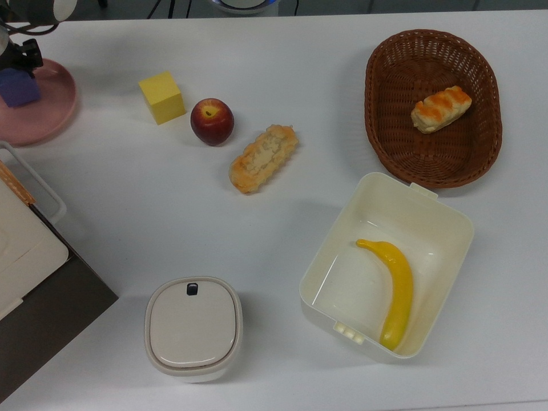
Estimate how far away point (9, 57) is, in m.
0.82
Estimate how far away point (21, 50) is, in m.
0.86
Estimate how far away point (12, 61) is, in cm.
83.6
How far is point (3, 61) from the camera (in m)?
0.81
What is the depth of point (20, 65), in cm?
88.8
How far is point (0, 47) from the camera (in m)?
0.77
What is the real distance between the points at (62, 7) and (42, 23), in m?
0.04
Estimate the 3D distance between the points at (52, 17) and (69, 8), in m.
0.03
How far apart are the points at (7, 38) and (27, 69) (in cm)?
13.8
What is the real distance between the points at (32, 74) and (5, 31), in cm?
17.4
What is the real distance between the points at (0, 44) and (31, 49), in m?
0.11
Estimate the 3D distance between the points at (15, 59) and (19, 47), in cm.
2.1
